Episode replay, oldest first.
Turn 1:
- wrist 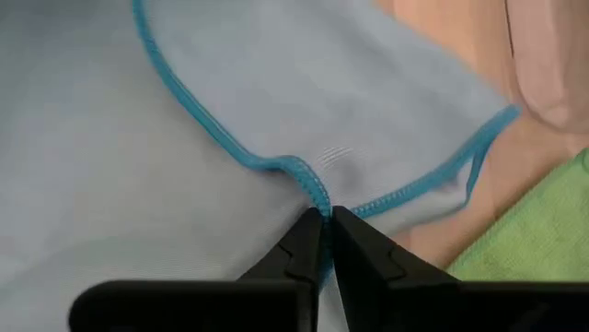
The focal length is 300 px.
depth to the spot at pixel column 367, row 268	0.067 meters
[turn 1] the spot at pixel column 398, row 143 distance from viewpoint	0.149 meters
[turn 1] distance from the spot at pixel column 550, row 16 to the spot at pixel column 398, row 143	0.133 meters
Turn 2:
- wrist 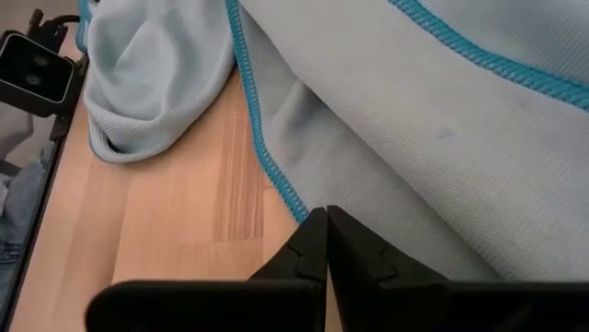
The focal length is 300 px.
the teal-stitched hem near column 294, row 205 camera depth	0.119 meters
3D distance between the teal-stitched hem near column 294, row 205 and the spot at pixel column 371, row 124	0.043 meters
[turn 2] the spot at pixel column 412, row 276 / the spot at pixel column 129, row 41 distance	0.198 meters
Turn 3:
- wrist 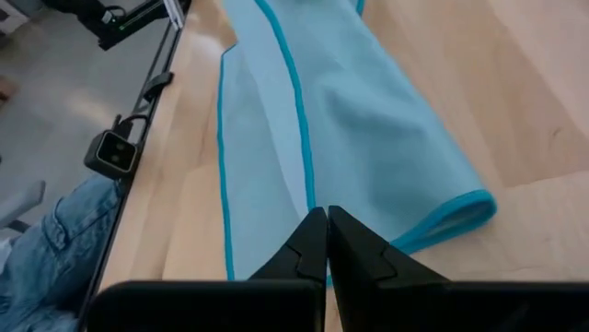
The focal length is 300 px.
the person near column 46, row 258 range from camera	0.708 meters
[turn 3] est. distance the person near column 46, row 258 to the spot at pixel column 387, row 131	0.864 meters
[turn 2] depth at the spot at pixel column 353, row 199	0.112 meters
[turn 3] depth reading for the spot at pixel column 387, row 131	0.215 meters
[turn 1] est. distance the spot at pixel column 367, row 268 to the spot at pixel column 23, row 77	0.178 meters
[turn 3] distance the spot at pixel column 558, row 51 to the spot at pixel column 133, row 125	0.466 meters
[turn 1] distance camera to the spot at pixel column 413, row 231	0.147 meters
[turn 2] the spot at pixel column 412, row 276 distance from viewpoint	0.059 meters
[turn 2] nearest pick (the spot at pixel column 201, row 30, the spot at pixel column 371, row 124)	the spot at pixel column 371, row 124
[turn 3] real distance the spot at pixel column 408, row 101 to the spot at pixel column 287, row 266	0.199 meters
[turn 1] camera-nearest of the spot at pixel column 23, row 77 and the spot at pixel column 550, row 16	the spot at pixel column 23, row 77
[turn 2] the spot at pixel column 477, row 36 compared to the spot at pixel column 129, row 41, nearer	the spot at pixel column 477, row 36
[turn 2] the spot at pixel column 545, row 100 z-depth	0.087 meters
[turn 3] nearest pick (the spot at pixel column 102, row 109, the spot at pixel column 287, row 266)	the spot at pixel column 287, row 266
